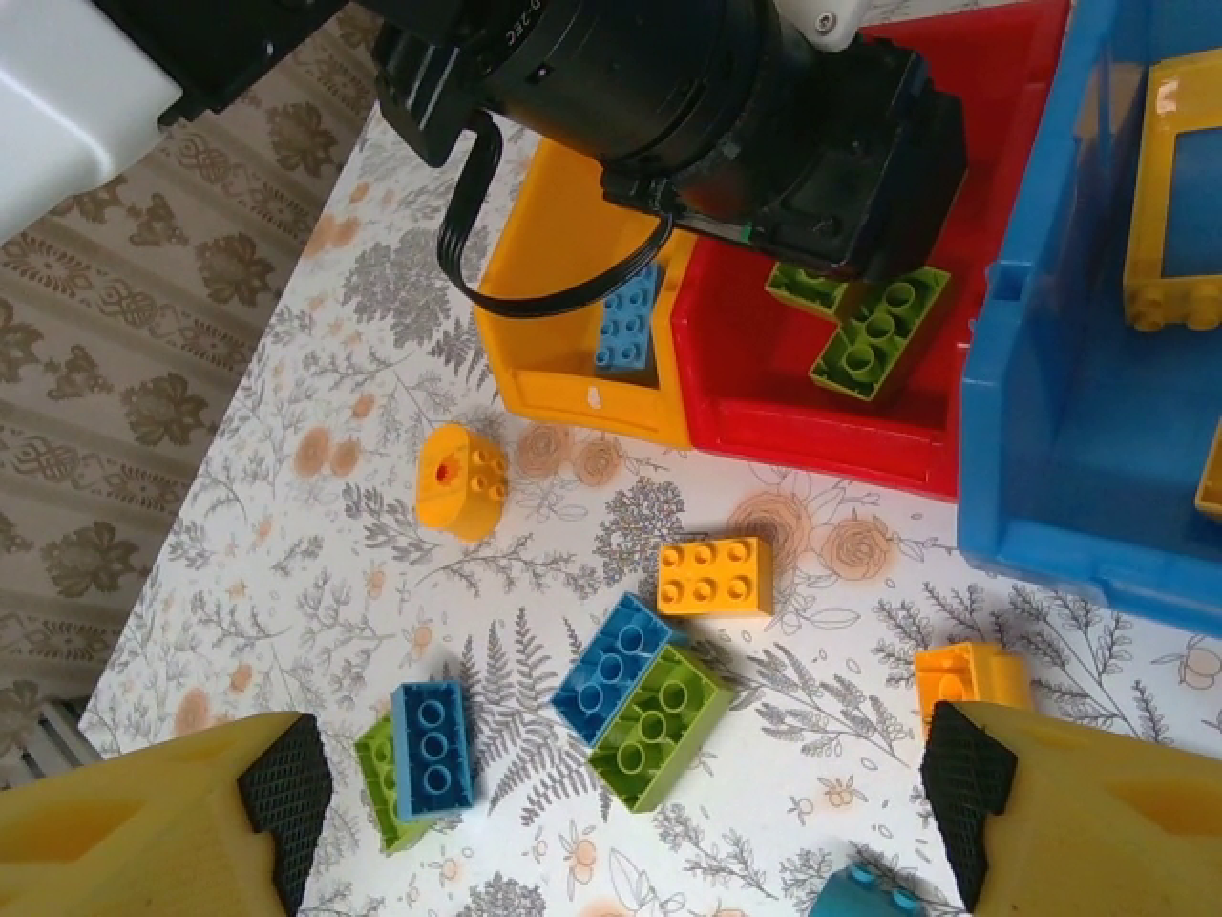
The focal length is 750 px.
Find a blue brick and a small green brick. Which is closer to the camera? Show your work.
Blue brick: pixel (426, 707), depth: about 38.5 cm
Small green brick: pixel (676, 705), depth: about 32.1 cm
Compare the depths: 32.1 < 38.5
Answer: small green brick
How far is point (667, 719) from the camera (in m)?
0.313
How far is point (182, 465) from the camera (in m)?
0.679
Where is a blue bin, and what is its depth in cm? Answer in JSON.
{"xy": [1093, 415], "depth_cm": 28.1}
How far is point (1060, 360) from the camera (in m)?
0.257
